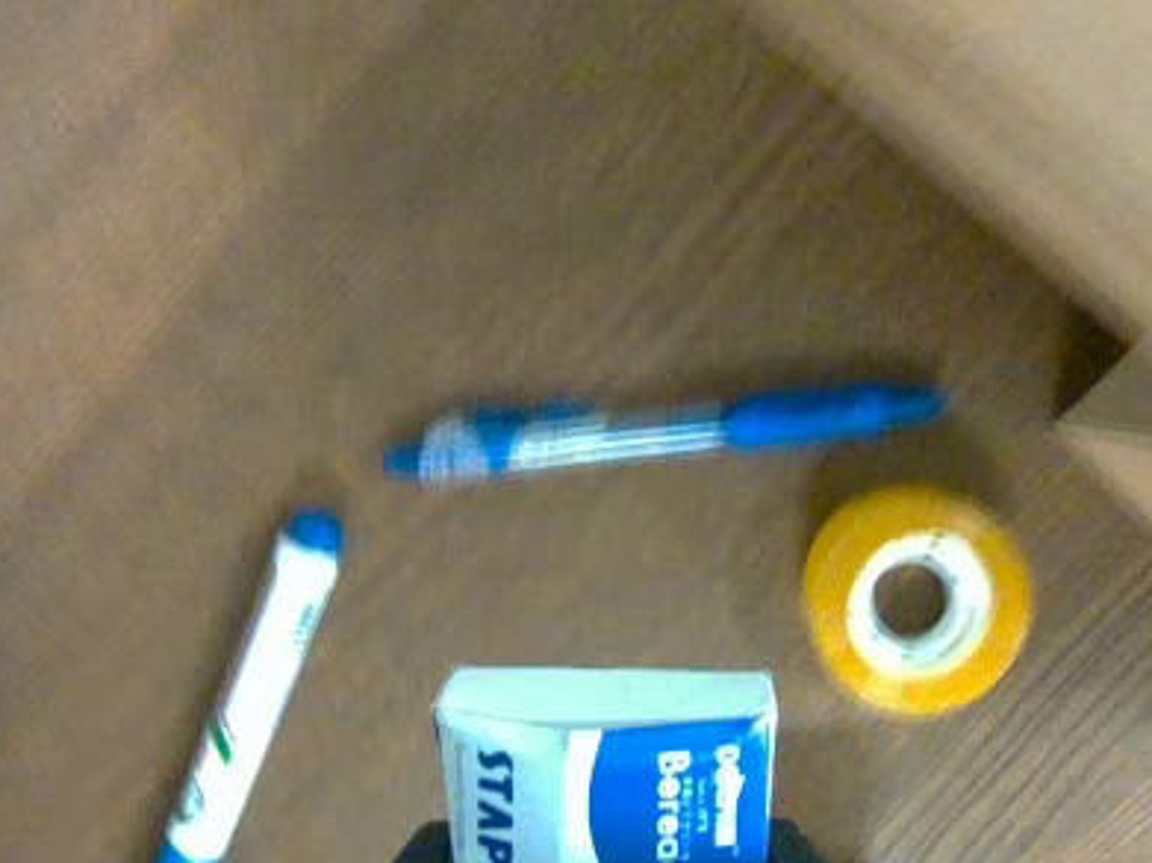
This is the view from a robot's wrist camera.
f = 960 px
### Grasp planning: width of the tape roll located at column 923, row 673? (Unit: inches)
About 2.2 in

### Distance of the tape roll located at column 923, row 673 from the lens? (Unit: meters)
About 0.242 m

